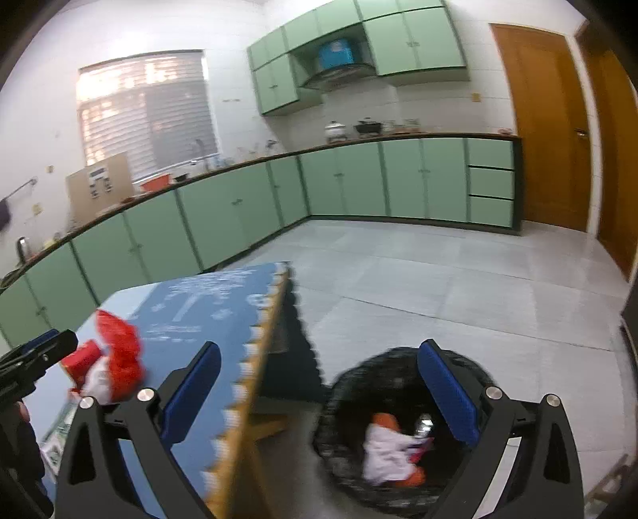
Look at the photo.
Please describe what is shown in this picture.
The picture shows a kitchen with green cabinets along the walls, a table with a blue cover, and a bin lined with a black bag, with black and blue gripper jaws visible in the foreground.
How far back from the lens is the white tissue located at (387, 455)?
36.9 centimetres from the camera.
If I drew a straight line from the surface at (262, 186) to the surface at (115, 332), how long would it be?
About 211.6 centimetres apart.
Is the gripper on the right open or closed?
It is open.
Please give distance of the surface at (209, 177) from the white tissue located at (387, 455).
Looks like 199.6 centimetres.
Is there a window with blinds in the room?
Yes, there is a window with blinds.
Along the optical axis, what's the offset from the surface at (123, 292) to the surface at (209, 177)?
Just about 115.6 centimetres.
